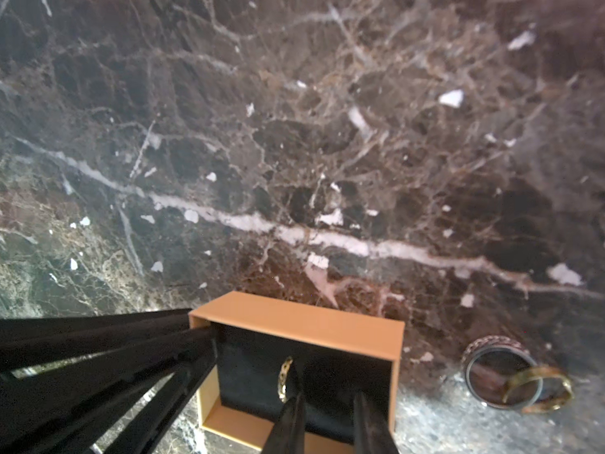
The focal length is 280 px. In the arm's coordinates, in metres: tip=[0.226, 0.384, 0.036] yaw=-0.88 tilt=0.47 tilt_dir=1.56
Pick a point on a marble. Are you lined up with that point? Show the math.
Marble: at (179, 151)
Going straight down, the gripper lands at: (332, 401)
Gap right in the picture ~ -0.077 m
Gap up in the picture ~ 0.086 m
Picture right, in the arm's axes = (cos(yaw), sin(yaw)) = (cos(-0.88), sin(-0.88)) = (0.637, -0.771)
Picture up, in the arm's axes = (-sin(yaw), cos(yaw)) = (0.771, 0.637)
Move = gap right * picture right + gap up * picture up = -0.077 * (0.637, -0.771) + 0.086 * (0.771, 0.637) = (0.017, 0.114) m
New position = tip + move = (0.226, 0.384) + (0.017, 0.114) = (0.243, 0.498) m
Length of the move = sqrt(0.017**2 + 0.114**2) = 0.115 m
Lined up (within 0.02 m)? 0.115 >= 0.02, so no
